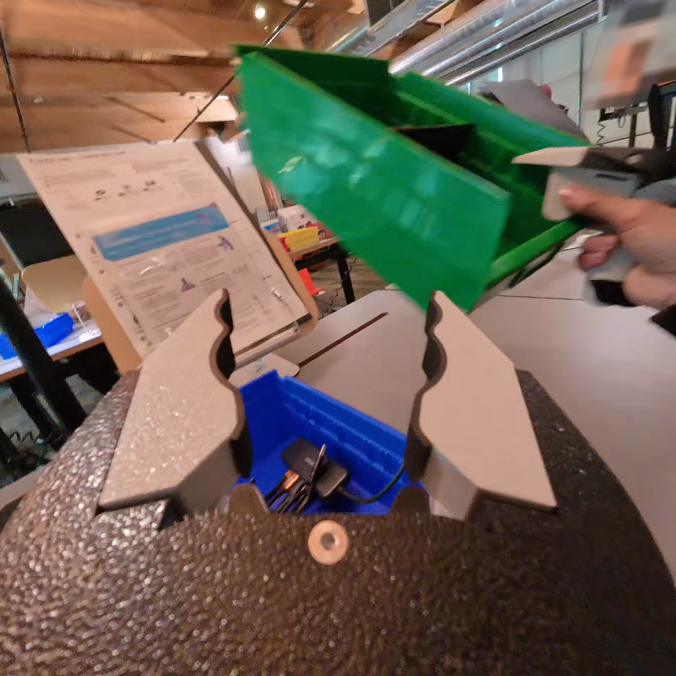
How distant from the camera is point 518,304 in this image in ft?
2.33

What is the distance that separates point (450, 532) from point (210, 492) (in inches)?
1.85

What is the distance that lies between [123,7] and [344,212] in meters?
5.05

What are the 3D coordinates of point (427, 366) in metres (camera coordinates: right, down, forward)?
(0.030, 0.009, 0.110)

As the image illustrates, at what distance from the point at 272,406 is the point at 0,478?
97.26 inches

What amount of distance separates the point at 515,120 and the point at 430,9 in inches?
172.41

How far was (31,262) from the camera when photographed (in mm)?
1274

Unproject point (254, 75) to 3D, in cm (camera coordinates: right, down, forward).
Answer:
(-7.1, -22.4, 25.9)

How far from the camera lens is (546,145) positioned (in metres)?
0.30

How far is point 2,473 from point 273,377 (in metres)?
2.54

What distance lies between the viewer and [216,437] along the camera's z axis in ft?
0.23

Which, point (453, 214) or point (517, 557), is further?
point (453, 214)

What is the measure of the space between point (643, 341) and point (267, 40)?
4.69m

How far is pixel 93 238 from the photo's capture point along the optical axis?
1.569 feet

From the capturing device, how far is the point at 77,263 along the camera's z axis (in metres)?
1.39

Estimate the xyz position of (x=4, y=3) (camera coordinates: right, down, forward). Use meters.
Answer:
(-2.971, -2.979, 2.626)

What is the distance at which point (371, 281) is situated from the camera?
3897 millimetres

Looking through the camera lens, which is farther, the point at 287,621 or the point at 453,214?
the point at 453,214

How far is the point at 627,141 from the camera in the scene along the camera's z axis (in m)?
3.99

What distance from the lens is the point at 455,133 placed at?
12.61 inches
